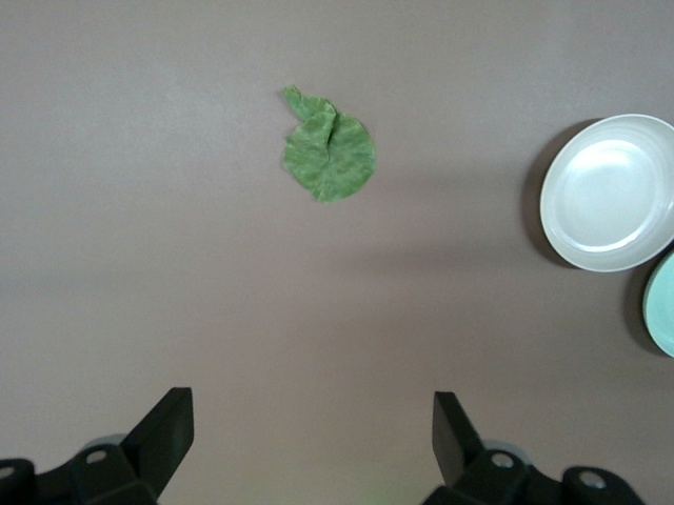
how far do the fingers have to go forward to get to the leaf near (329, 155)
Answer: 0.35 meters
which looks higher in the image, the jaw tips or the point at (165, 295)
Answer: the point at (165, 295)
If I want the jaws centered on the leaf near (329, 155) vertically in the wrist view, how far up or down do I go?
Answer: 0.16 meters up
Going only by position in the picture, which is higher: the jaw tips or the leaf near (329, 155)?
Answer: the leaf near (329, 155)
